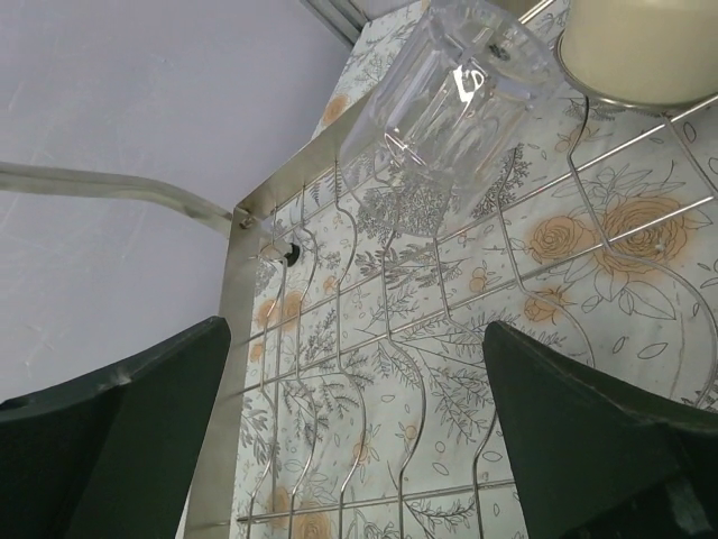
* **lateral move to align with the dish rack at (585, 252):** 4.8 inches right
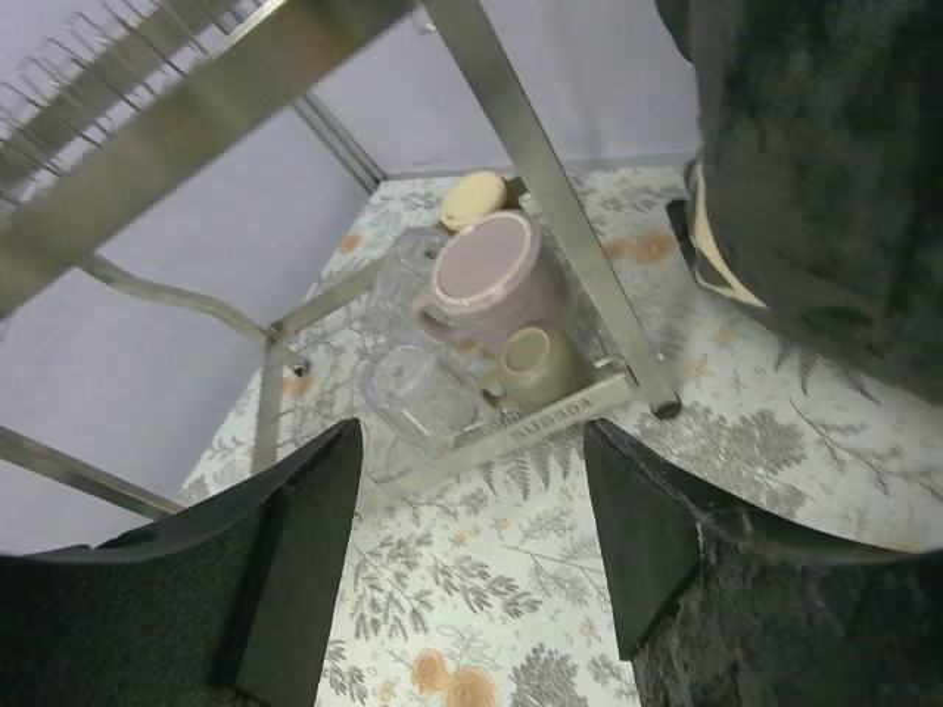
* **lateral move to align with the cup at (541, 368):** 1.8 inches right
